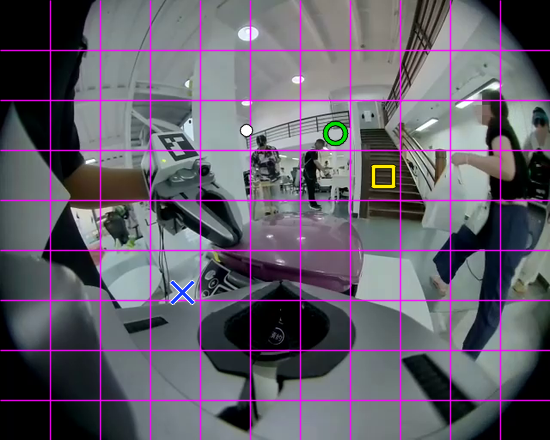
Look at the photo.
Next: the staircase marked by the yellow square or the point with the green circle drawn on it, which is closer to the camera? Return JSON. {"result": "staircase marked by the yellow square"}
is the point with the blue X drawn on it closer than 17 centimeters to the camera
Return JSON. {"result": false}
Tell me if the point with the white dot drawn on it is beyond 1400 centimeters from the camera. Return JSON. {"result": false}
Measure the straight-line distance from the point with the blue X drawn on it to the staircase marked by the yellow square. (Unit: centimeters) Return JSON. {"result_cm": 371}
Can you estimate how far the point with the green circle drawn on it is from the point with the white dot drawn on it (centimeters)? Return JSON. {"result_cm": 514}
